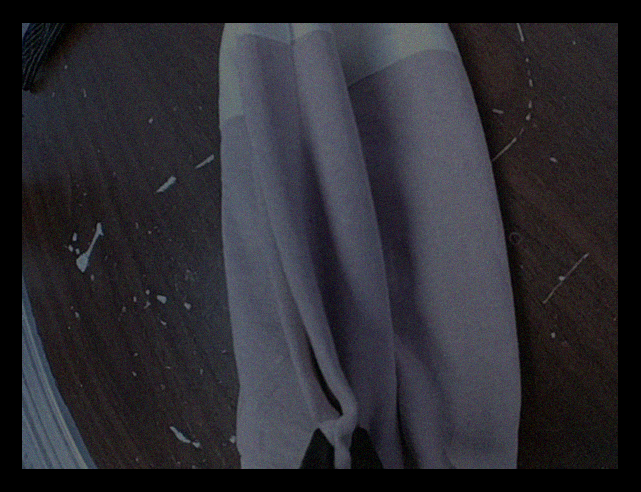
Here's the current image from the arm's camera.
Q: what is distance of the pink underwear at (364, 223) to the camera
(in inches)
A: I'd say 4 inches.
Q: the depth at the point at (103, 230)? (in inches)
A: Depth: 7 inches.
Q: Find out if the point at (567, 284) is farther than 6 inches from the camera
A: No.
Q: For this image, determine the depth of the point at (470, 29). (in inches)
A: Approximately 4 inches.
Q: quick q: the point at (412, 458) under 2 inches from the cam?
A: No.
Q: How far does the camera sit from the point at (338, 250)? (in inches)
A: Depth: 4 inches.
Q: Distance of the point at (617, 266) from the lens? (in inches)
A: Around 3 inches.
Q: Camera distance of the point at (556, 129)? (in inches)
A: It's roughly 3 inches from the lens.
